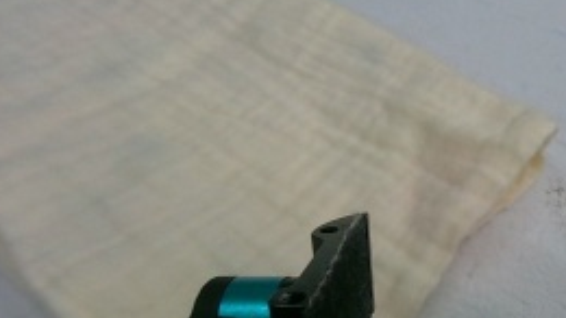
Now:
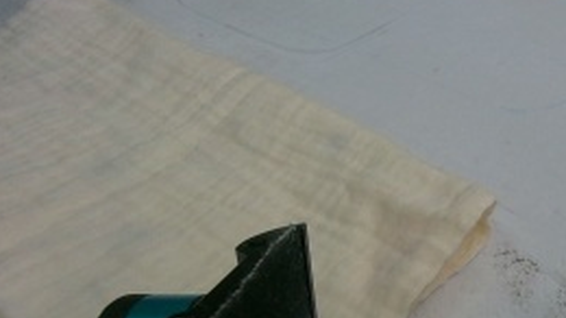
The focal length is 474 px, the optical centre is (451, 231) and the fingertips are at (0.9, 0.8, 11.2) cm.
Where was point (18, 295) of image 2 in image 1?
[14, 208]
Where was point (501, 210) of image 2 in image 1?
[555, 142]
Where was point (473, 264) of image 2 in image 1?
[523, 200]
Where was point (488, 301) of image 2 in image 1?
[541, 242]
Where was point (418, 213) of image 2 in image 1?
[467, 138]
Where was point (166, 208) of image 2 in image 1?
[178, 120]
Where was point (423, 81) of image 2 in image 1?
out of view
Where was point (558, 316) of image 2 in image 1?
out of view
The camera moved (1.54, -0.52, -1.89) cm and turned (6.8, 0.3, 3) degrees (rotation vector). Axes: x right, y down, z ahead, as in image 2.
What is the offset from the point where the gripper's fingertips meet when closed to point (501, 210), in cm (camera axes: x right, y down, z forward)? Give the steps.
In image 1: (555, 142)
Lens distortion: small
With the camera's turn undone = (555, 142) rotated by (-6.8, -0.3, -3) degrees = (548, 194)
Disparity in x = 548 - 501 = 47 px
Pixels from centre = 548 - 451 = 97 px
Depth = (focal length * move right - pixels from centre * move ahead) / disparity = (474 * 1.54 - 97 * (-1.89)) / 47 = (729.96 - (-183.33)) / 47 = 913.29 / 47 = 19.4 cm
Right of the camera = (x - centre x) * depth / focal length = (501 - 451) * 19.4 / 474 = 2.0 cm
Down from the camera = (y - centre y) * depth / focal length = (210 - 231) * 19.4 / 474 = -0.9 cm
From the fingertips = (right, down, depth) - fingertips = (2.0, -0.9, 19.4) - (0.9, 0.8, 11.2) = (1.1, -1.7, 8.2) cm
Between the fingers? no
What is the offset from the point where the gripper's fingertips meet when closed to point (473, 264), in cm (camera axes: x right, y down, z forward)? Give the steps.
In image 1: (523, 200)
Lens distortion: small
With the camera's turn undone = (523, 200) rotated by (-6.8, -0.3, -3) degrees = (520, 253)
Disparity in x = 520 - 473 = 47 px
Pixels from centre = 520 - 451 = 69 px
Depth = (focal length * move right - pixels from centre * move ahead) / disparity = (474 * 1.54 - 69 * (-1.89)) / 47 = (729.96 - (-130.41)) / 47 = 860.37 / 47 = 18.3 cm
Right of the camera = (x - centre x) * depth / focal length = (473 - 451) * 18.3 / 474 = 0.8 cm
Down from the camera = (y - centre y) * depth / focal length = (264 - 231) * 18.3 / 474 = 1.3 cm
From the fingertips = (right, down, depth) - fingertips = (0.8, 1.3, 18.3) - (0.9, 0.8, 11.2) = (-0.1, 0.5, 7.1) cm
Between the fingers? no
